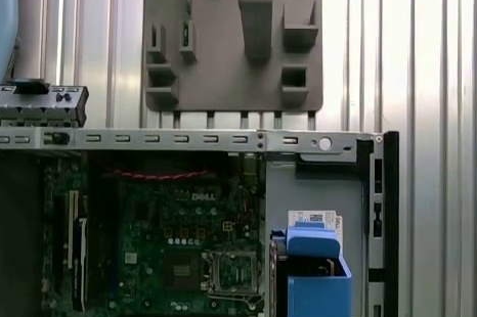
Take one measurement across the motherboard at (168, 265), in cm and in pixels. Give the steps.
Actual size ≈ 24.4 cm
Edge pixels: (43, 266), (260, 265)
Size in the image = √((260 − 43)² + (266 − 265)²) = 217 px
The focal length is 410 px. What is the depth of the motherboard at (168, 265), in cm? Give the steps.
Distance = focal length × actual size ÷ size in the image = 410 × 24.4 ÷ 217 = 46.1 cm
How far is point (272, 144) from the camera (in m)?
0.304
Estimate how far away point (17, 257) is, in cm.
40.5
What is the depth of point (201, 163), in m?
0.322
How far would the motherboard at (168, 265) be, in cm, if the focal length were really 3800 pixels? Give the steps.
Distance = focal length × actual size ÷ size in the image = 3800 × 24.4 ÷ 217 = 427.3 cm
